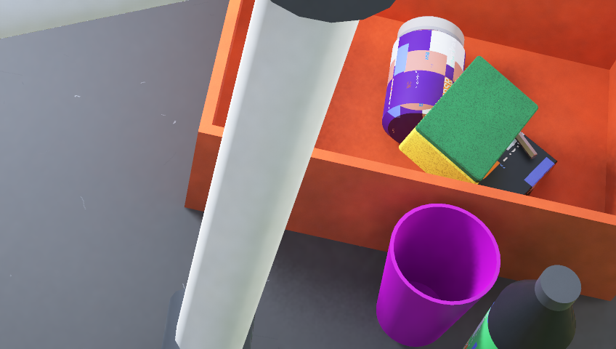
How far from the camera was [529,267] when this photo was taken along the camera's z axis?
43.84 inches

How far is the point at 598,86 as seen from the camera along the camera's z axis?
1260 millimetres

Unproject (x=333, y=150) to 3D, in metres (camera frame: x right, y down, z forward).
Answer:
(0.023, -0.022, 1.169)

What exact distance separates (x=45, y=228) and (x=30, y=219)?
15 mm

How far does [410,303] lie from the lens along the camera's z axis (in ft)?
3.310

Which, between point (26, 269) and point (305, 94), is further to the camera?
point (26, 269)

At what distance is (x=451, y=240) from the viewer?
3.477ft

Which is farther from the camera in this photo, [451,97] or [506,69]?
[506,69]

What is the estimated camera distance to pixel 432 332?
105.2 centimetres

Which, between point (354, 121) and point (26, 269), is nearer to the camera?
point (26, 269)

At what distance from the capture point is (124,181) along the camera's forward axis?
1120 millimetres

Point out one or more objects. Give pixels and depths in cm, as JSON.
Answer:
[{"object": "jar", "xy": [420, 72], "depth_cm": 114.8}, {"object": "cup", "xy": [438, 269], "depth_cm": 109.1}]

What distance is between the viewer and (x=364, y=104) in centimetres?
120.1

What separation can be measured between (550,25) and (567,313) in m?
0.377

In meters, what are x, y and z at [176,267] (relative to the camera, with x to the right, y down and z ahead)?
(-0.109, 0.077, 1.087)

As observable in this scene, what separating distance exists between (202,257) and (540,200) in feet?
1.155

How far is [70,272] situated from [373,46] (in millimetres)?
367

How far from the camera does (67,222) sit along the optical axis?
1091 millimetres
